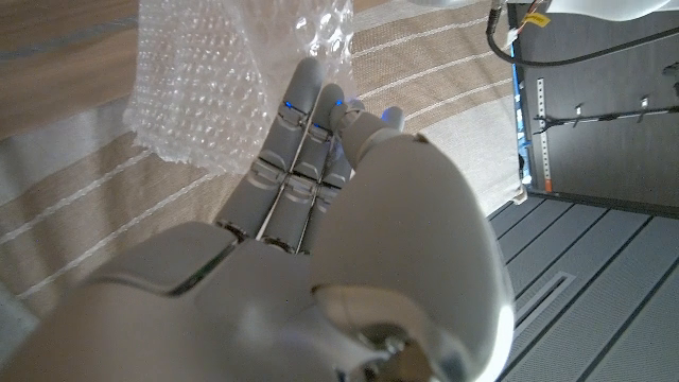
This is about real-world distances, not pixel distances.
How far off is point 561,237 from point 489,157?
1.23 m

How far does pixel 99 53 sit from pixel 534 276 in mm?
2055

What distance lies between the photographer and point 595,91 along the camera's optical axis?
1475mm

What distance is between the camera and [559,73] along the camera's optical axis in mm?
1559

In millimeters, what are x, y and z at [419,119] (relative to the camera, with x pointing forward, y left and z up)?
(816, -262, 256)

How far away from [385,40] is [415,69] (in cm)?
13.3

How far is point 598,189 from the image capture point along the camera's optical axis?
1734 mm

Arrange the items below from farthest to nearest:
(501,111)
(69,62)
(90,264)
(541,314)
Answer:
(541,314)
(501,111)
(90,264)
(69,62)

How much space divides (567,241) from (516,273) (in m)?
0.44

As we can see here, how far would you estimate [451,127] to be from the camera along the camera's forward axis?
873 millimetres

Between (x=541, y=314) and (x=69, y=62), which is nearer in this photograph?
(x=69, y=62)

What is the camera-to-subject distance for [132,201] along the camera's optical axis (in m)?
0.56

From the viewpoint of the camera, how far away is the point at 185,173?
1.937ft

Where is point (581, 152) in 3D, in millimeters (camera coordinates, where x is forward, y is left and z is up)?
(1702, -1720, 315)

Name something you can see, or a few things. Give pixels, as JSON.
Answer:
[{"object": "wrap", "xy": [202, 86]}]

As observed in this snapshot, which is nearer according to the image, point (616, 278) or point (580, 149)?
point (616, 278)

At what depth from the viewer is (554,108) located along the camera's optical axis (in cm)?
167.7

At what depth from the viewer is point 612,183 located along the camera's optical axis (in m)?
1.66
